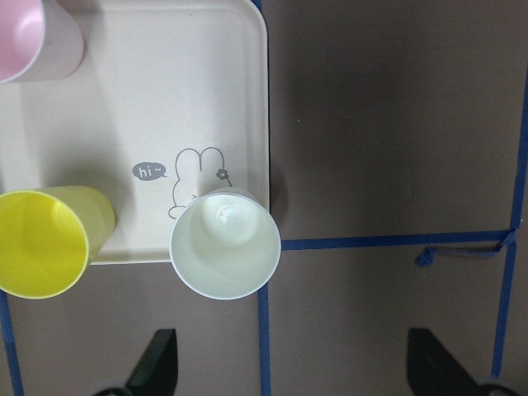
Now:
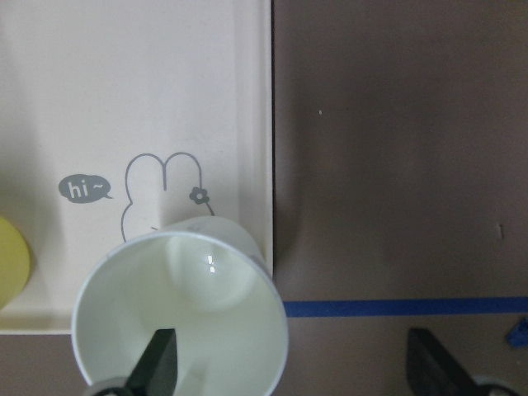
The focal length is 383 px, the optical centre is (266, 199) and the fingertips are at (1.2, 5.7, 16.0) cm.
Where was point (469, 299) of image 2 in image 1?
[393, 236]
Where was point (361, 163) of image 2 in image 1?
[325, 153]
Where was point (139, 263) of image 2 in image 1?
[191, 216]
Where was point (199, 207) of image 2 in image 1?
[222, 181]
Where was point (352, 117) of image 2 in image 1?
[318, 123]
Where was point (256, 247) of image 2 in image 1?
[260, 204]
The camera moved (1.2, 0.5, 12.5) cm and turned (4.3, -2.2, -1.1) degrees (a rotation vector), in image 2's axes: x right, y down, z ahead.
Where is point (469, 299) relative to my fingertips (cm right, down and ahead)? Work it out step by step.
In image 1: (393, 236)
Lens distortion: small
With the camera's turn undone = (393, 236) rotated by (-4.3, 2.2, 1.1) degrees = (410, 269)
Shift in x = 410 - 469 = -59 px
Pixels from centre = 410 - 266 = 144 px
Depth = (focal length × move right - pixels from centre × move ahead) / shift = (383 × 1.2 - 144 × 12.5) / (-59) = (459.6 - 1800) / (-59) = -1340.4 / (-59) = 22.7 cm
Right of the camera = (x - centre x) × depth / focal length = (469 - 266) × 22.7 / 383 = 12.0 cm
Down from the camera = (y - centre y) × depth / focal length = (299 - 199) × 22.7 / 383 = 5.9 cm
Offset = (right, down, depth) - fingertips = (12.0, 5.9, 22.7) - (1.2, 5.7, 16.0) = (10.8, 0.2, 6.7) cm
Would closing now pinch that exact spot? no
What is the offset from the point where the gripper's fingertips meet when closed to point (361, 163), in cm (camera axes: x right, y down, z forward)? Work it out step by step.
In image 1: (325, 153)
Lens distortion: small
With the camera's turn undone = (325, 153) rotated by (-4.3, 2.2, 1.1) degrees = (340, 183)
Shift in x = 340 - 361 = -21 px
Pixels from centre = 340 - 266 = 74 px
Depth = (focal length × move right - pixels from centre × move ahead) / shift = (383 × 1.2 - 74 × 12.5) / (-21) = (459.6 - 925) / (-21) = -465.4 / (-21) = 22.2 cm
Right of the camera = (x - centre x) × depth / focal length = (361 - 266) × 22.2 / 383 = 5.5 cm
Down from the camera = (y - centre y) × depth / focal length = (163 - 199) × 22.2 / 383 = -2.1 cm
Offset = (right, down, depth) - fingertips = (5.5, -2.1, 22.2) - (1.2, 5.7, 16.0) = (4.3, -7.8, 6.2) cm
Would closing now pinch that exact spot? no
